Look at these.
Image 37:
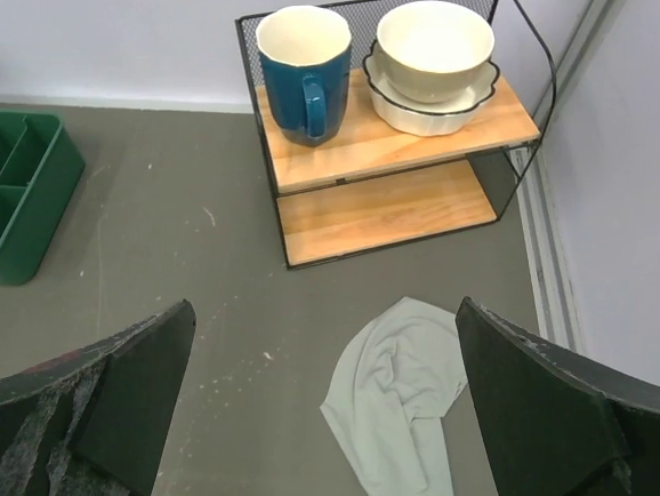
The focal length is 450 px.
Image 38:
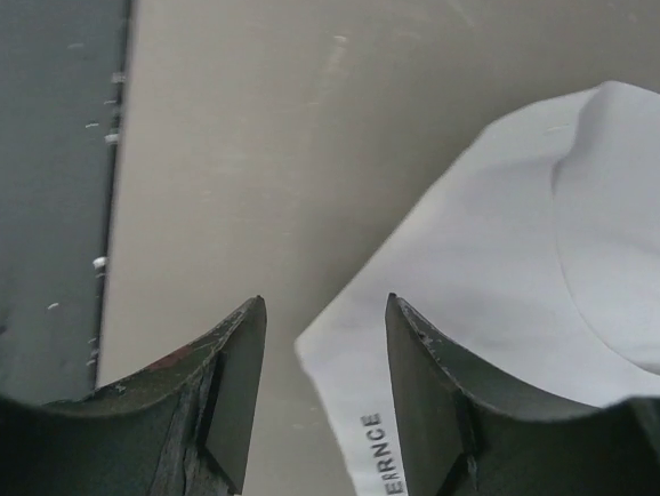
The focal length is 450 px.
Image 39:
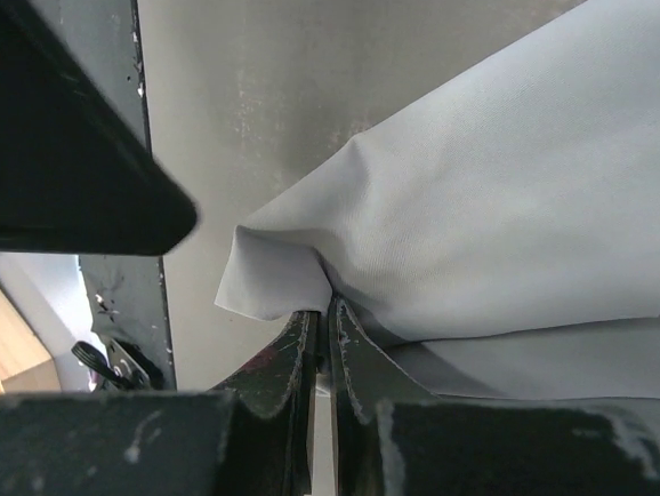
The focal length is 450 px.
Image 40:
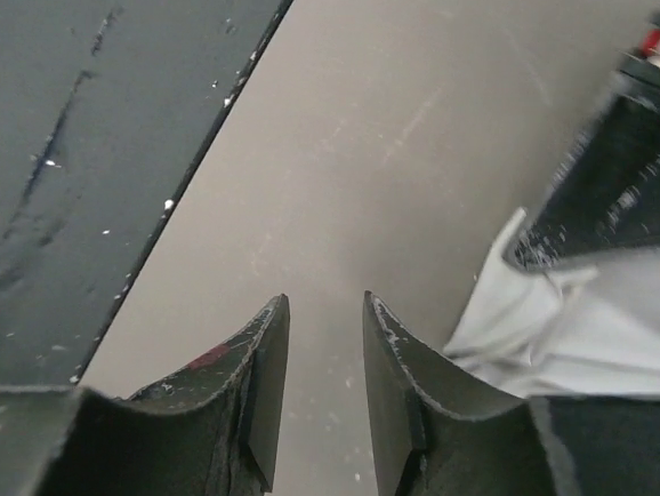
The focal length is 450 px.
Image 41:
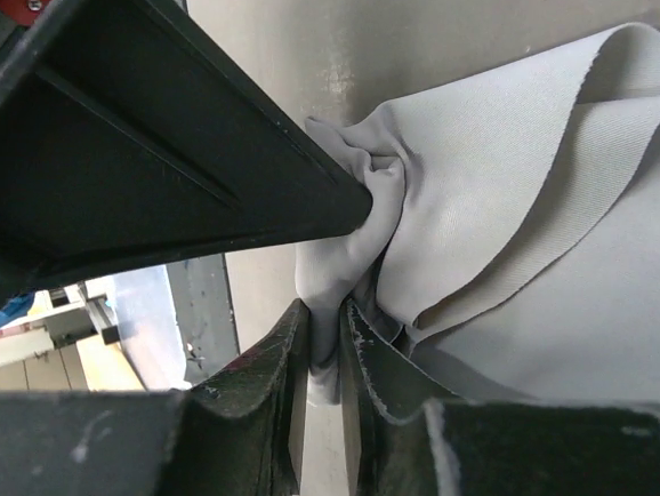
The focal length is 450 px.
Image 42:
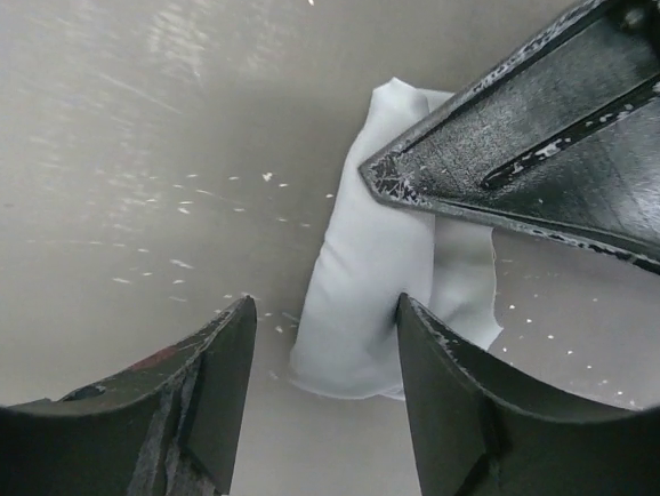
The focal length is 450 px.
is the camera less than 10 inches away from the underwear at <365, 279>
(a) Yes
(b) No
a
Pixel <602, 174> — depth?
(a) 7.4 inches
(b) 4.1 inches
b
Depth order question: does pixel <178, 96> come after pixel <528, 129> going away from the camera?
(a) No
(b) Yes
b
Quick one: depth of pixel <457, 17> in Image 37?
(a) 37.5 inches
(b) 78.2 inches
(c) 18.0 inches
c
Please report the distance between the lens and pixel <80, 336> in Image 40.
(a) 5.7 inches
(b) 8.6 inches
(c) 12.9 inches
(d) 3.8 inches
b
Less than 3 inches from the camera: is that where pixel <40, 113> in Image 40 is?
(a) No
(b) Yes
a
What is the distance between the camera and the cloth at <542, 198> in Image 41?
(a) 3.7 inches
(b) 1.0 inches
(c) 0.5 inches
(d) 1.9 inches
a
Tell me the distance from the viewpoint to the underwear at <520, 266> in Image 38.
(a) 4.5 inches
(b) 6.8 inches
b
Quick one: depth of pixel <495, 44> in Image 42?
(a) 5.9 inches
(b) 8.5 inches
a
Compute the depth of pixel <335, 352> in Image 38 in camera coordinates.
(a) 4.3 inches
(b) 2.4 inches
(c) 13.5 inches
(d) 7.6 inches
d
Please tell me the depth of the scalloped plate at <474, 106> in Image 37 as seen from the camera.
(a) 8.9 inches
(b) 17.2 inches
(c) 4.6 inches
b
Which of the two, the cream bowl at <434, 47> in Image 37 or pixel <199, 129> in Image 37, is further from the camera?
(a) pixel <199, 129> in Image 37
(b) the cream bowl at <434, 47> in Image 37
a
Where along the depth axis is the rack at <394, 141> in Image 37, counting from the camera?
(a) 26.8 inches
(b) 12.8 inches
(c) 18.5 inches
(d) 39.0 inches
c
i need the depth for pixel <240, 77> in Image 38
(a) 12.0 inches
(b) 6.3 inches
b
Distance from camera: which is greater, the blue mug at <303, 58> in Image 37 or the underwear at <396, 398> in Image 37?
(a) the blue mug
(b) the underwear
b
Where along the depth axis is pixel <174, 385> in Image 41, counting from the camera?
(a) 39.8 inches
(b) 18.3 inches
b
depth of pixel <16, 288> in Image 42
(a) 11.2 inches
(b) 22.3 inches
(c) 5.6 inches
c
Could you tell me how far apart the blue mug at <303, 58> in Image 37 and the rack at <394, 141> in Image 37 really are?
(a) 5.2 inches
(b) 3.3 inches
a
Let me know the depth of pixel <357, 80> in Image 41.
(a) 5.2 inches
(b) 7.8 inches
a
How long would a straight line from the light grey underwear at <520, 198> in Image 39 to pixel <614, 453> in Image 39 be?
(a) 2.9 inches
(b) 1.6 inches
a
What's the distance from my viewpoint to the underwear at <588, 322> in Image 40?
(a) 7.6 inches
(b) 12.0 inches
a
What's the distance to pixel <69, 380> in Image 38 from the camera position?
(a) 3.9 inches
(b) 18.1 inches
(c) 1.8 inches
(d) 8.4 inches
d
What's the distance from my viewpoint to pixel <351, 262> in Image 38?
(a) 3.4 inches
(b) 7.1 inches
b
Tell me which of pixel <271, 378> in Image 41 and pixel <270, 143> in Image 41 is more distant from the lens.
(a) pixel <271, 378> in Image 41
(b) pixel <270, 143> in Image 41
b
